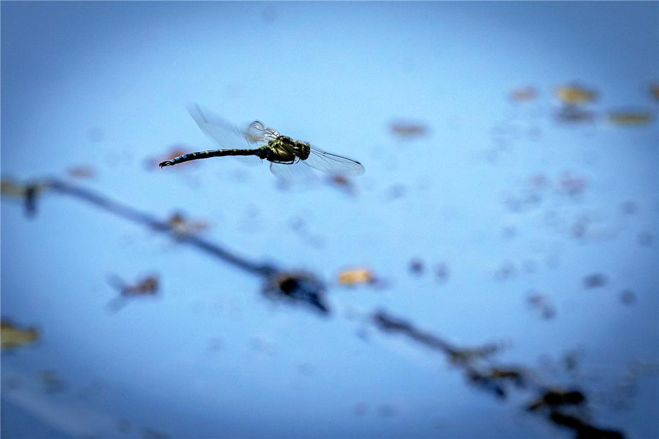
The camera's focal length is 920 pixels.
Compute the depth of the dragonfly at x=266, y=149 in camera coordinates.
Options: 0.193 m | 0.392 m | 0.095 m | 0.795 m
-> 0.392 m
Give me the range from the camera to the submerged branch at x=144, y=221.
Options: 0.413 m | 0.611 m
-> 0.611 m
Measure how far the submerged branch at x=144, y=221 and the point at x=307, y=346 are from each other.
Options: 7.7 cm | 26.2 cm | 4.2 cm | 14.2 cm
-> 14.2 cm
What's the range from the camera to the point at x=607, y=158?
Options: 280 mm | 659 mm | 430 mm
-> 659 mm
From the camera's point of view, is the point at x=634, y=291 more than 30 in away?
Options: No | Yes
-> No
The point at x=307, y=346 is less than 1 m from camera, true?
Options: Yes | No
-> Yes
